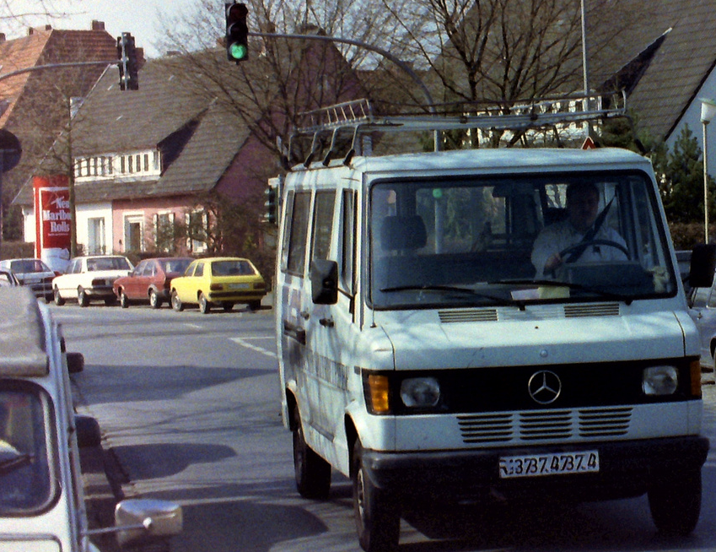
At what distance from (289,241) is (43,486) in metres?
6.89

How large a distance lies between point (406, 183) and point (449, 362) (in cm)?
127

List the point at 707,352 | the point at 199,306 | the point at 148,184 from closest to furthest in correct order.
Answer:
the point at 707,352, the point at 199,306, the point at 148,184

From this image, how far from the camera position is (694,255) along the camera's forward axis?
810cm

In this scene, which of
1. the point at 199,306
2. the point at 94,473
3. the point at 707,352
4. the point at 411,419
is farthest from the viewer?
the point at 199,306

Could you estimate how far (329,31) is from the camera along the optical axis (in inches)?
1656

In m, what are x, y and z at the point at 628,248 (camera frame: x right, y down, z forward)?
(1.57, -0.16, 7.98)

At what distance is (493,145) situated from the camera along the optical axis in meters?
10.9

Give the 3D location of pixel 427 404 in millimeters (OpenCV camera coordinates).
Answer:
(368, 675, 7279)

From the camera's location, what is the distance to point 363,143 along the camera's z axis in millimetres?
9327

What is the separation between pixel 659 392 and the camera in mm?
7461

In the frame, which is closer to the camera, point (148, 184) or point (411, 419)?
point (411, 419)

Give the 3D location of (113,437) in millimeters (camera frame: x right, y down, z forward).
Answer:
(-2400, 1586, 13796)

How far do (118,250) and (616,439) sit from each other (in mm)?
62485

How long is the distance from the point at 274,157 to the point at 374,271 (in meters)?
41.5

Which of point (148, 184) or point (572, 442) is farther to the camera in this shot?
point (148, 184)

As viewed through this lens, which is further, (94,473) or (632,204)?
(94,473)

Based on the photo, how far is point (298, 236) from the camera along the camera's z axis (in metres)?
10.3

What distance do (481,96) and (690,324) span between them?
96.3 ft

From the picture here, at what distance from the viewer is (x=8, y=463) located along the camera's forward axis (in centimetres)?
399

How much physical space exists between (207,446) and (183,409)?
3162 mm

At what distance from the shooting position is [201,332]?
1171 inches

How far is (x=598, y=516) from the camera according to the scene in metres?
8.77
